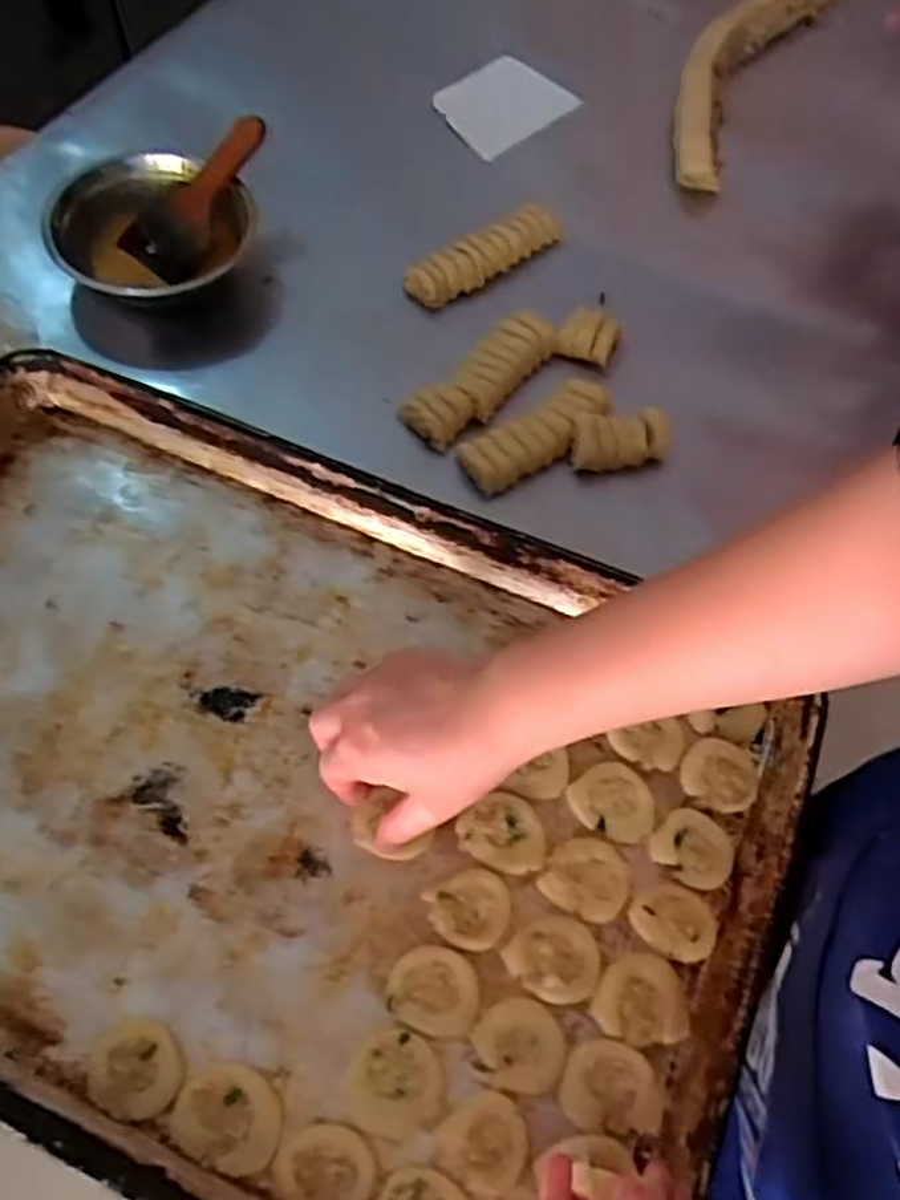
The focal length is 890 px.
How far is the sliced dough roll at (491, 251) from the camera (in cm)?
77.5
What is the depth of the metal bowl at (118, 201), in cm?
74.2
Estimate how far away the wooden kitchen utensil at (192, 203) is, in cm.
73.9
